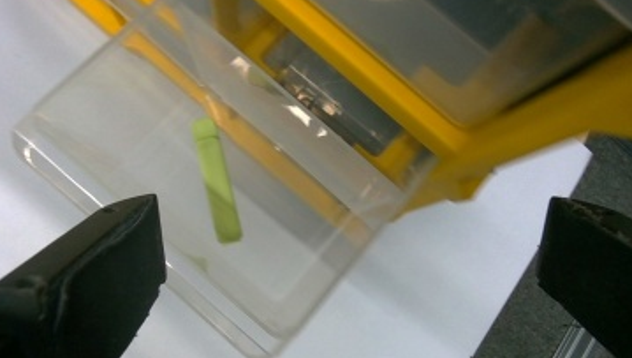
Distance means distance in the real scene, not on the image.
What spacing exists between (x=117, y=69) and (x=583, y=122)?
0.156 meters

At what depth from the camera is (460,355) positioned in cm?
32.9

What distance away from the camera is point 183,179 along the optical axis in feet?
1.066

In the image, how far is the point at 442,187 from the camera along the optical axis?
5.76 inches

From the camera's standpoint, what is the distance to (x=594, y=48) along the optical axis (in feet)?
0.268

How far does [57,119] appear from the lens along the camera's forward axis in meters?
0.139

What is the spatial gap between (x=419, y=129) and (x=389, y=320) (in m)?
0.235

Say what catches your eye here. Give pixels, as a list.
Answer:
- green stick [215,180]

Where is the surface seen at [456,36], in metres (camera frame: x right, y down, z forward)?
(0.039, -0.039, 0.105)

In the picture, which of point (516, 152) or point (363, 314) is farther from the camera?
point (363, 314)

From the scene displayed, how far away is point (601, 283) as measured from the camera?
0.243ft

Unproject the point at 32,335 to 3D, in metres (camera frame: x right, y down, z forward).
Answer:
(-0.039, 0.022, 0.052)

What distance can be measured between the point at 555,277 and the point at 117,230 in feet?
0.306

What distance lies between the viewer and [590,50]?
0.082 m

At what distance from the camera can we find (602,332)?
0.244 ft

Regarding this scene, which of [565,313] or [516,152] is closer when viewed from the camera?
[516,152]

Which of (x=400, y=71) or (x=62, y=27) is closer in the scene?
(x=400, y=71)

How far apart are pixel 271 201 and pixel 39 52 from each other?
0.240 m
